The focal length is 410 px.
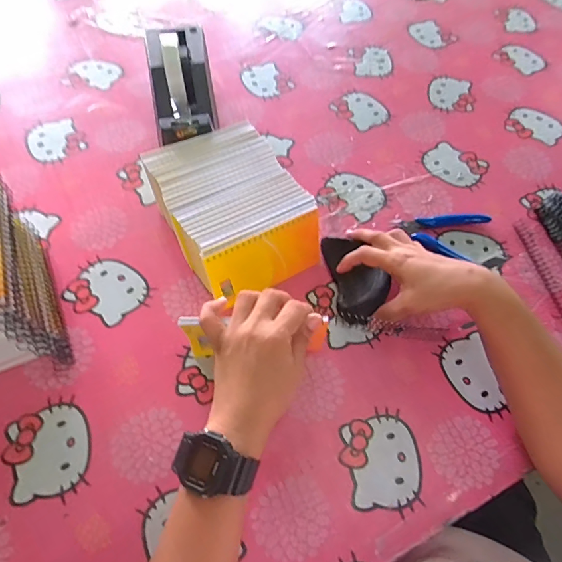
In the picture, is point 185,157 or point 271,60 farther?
point 271,60

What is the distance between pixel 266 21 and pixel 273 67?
122 millimetres

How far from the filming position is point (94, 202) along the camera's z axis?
1.690 feet

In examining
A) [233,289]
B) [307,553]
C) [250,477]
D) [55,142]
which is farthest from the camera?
[55,142]

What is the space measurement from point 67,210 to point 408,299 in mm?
414

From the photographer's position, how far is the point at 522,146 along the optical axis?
0.598m

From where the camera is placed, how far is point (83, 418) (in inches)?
15.50

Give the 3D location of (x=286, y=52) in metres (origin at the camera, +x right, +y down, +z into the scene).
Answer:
(0.009, -0.375, 0.679)

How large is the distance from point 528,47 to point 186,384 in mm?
788

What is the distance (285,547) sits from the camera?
13.86 inches

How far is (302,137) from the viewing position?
0.586 meters

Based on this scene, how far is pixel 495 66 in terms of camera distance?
693 mm

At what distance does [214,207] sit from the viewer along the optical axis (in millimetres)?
427

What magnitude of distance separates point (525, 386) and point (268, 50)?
613mm

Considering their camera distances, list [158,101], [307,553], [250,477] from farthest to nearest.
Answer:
[158,101], [307,553], [250,477]

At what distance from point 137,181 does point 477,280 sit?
1.361 feet

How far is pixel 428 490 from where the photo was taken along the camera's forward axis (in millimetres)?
377

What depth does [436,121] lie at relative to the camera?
0.614m

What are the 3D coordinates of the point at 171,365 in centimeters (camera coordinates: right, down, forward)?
(-11.1, 8.6, 42.1)

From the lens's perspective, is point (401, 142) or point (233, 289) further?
point (401, 142)

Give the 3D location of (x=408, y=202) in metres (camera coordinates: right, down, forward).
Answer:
(0.166, -0.102, 0.537)

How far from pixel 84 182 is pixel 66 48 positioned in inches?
11.43

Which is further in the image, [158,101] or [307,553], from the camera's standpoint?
[158,101]
